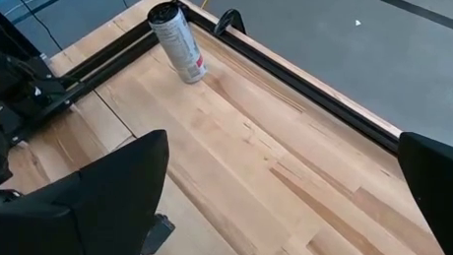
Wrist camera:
The true length of the single white can @ (177, 43), not its pixel size, is 162 mm.
Side to side, the width of the single white can @ (177, 43) is about 56 mm.
Looking through the camera, the single white can @ (177, 43) is about 552 mm away.
